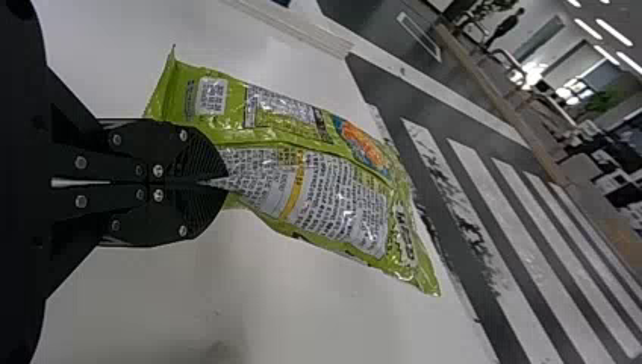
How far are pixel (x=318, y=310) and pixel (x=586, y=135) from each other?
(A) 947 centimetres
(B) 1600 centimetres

(A) 947 centimetres

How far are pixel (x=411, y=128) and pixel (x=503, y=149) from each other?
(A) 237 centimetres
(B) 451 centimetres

(A) 237 centimetres

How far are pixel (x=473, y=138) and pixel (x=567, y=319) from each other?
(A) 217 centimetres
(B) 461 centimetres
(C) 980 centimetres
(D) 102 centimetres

(A) 217 centimetres

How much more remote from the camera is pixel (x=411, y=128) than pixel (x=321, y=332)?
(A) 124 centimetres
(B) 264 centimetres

(B) 264 centimetres

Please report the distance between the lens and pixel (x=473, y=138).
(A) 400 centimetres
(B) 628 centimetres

(A) 400 centimetres

